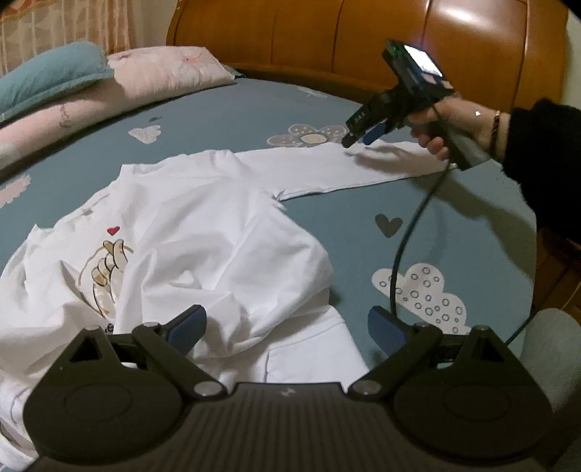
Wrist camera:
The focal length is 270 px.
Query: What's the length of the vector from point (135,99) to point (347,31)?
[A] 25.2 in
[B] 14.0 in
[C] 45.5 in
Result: A
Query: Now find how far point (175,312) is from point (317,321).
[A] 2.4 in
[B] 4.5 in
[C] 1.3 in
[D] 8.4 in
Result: B
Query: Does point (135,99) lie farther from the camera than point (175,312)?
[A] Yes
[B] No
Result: A
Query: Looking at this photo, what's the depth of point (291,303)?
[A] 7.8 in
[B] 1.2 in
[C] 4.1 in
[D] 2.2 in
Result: A
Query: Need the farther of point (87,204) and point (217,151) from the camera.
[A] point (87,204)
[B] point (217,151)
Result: B
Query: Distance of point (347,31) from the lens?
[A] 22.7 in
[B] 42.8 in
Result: A
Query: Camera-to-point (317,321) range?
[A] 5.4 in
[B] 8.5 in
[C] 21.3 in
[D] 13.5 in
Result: B
